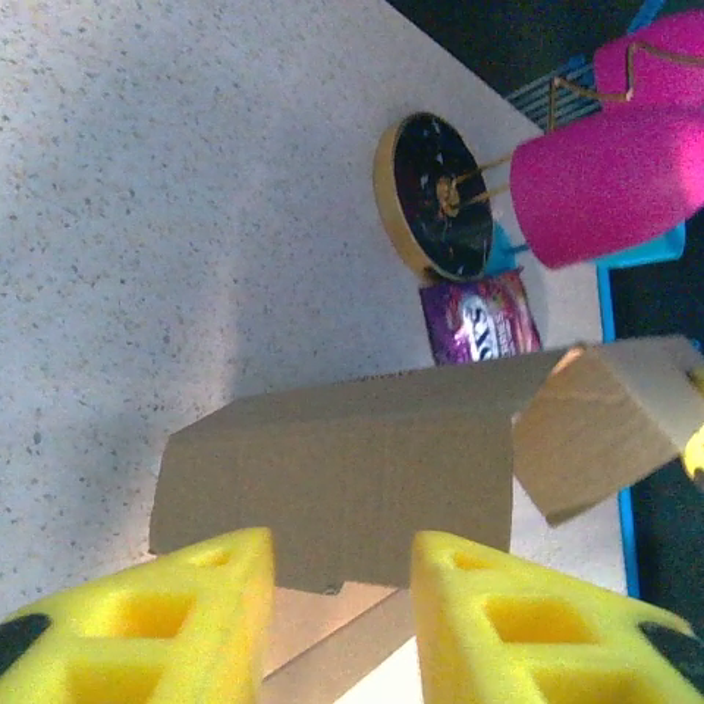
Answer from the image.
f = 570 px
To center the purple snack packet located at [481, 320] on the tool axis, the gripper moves 12.1 cm right and 13.2 cm down.
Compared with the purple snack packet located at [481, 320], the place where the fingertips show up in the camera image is lower.
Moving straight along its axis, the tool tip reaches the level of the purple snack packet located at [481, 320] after 39.6 cm.
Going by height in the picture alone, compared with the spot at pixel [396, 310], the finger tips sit lower.
